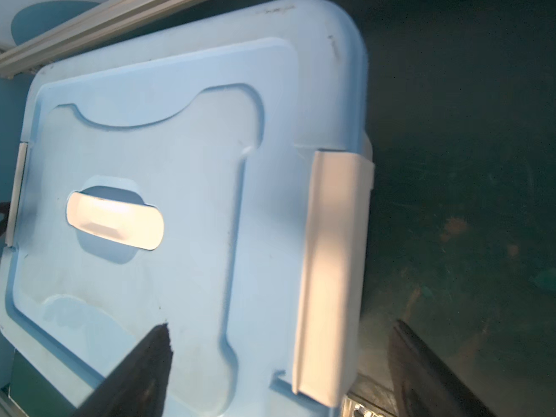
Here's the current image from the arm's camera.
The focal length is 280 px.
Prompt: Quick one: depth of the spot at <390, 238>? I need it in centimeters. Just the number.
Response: 27.6

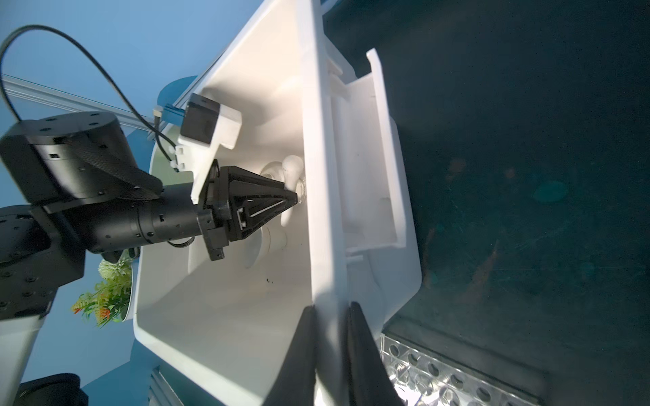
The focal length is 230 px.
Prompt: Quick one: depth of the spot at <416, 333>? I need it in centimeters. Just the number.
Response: 22.4

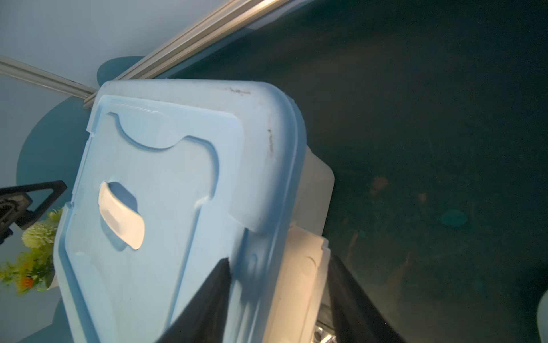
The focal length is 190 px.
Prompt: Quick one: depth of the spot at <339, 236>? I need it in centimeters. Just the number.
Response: 23.7

